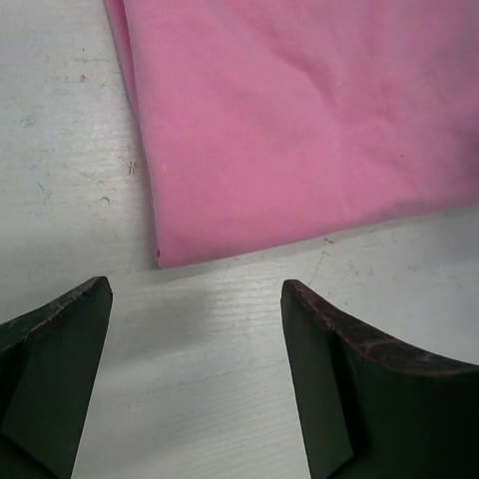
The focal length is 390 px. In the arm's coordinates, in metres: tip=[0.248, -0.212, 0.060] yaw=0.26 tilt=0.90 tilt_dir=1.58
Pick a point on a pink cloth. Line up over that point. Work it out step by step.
Pink cloth: pixel (298, 120)
Where the gripper would land: (170, 275)
Error right in the picture ≈ 0.057 m
Error up in the picture ≈ 0.074 m
Picture right, in the arm's axes = (cos(yaw), sin(yaw)) = (cos(0.26), sin(0.26)) = (0.966, 0.257)
Picture up, in the arm's axes = (-sin(yaw), cos(yaw)) = (-0.257, 0.966)
Move = error right × picture right + error up × picture up = 0.057 × (0.966, 0.257) + 0.074 × (-0.257, 0.966) = (0.036, 0.086) m
New position = tip + move = (0.248, -0.212) + (0.036, 0.086) = (0.284, -0.126) m
Distance to move = √(0.036² + 0.086²) = 0.093 m
Lined up already (within 0.02 m)? 0.093 ≥ 0.02, so no
